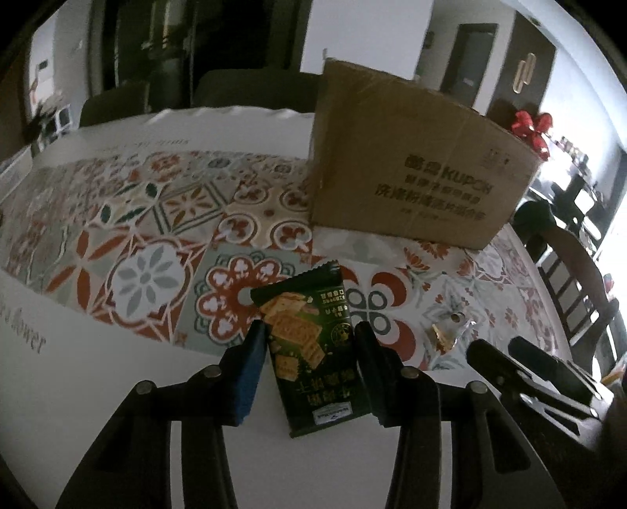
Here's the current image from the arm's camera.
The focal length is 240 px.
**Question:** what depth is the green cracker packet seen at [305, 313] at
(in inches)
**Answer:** ~4.7 in

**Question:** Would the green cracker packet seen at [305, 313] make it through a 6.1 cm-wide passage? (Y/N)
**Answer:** Y

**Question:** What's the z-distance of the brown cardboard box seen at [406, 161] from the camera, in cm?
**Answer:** ~17.1 cm

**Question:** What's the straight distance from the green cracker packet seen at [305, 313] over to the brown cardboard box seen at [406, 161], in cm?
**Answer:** ~14.4 cm

